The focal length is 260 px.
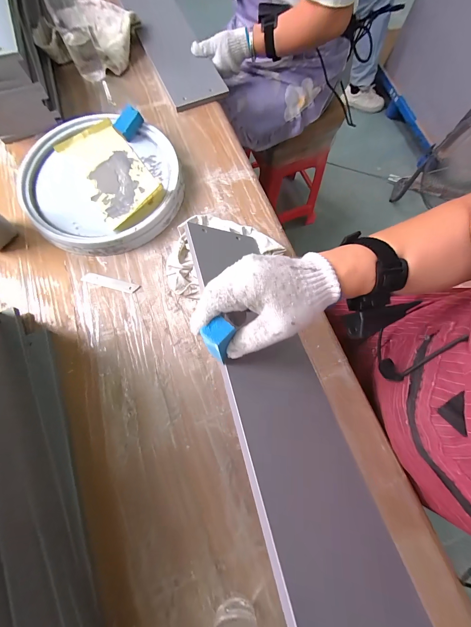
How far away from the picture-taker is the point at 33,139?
565 mm

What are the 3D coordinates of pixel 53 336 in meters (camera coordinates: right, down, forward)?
(-0.306, 0.039, 0.434)

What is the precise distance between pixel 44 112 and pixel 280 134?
60.0 centimetres

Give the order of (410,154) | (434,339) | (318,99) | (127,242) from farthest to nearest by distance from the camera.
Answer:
(410,154) → (318,99) → (127,242) → (434,339)

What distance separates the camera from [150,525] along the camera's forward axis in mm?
369

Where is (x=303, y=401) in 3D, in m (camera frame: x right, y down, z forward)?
(0.079, 0.102, 0.298)

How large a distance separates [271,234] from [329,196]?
4.048ft

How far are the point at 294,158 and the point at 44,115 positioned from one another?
32.02 inches

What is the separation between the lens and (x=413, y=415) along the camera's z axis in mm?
317

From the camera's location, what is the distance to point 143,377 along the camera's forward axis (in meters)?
0.421

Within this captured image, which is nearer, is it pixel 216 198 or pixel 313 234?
pixel 216 198

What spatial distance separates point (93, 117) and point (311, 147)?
0.774 m

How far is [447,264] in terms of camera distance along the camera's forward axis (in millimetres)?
269

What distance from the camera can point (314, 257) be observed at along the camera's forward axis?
256 millimetres

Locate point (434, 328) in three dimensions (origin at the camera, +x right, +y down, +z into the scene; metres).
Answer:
(0.267, 0.020, 0.347)

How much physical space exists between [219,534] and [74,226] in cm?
55.4

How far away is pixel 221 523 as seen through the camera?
0.371 meters

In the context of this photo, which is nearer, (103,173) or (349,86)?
(103,173)

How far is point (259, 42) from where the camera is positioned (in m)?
0.603

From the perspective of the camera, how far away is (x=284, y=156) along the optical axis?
99.5 cm

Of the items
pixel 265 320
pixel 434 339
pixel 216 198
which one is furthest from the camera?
pixel 216 198

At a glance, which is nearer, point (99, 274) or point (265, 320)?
point (265, 320)

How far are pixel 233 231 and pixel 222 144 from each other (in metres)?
0.241
